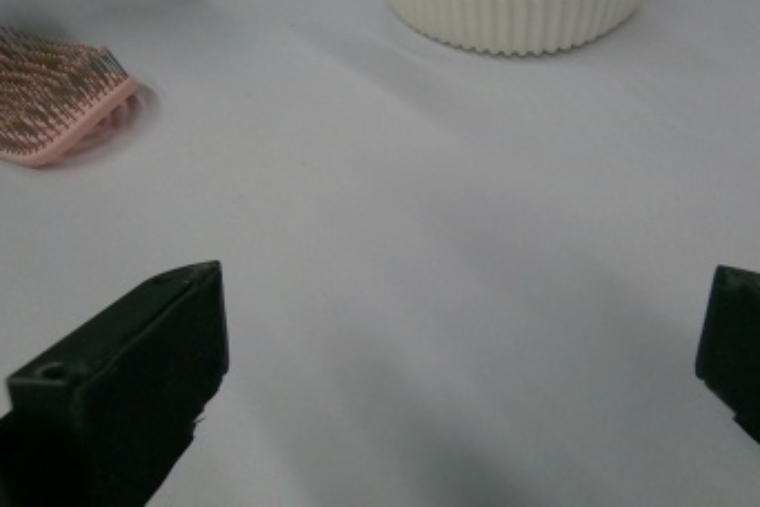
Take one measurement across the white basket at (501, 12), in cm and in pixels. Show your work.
Actual size ≈ 11.9 cm
Edge pixels: (398, 14), (630, 14)
Size in pixels = 630 − 398 = 232 px
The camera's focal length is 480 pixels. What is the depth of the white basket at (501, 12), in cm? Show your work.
Depth = focal length × actual size ÷ size in pixels = 480 × 11.9 ÷ 232 = 24.6 cm
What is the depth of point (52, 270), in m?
0.204
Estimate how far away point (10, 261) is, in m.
0.211
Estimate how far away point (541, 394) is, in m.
0.147
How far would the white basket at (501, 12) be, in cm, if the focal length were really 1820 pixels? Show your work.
Depth = focal length × actual size ÷ size in pixels = 1820 × 11.9 ÷ 232 = 93.4 cm
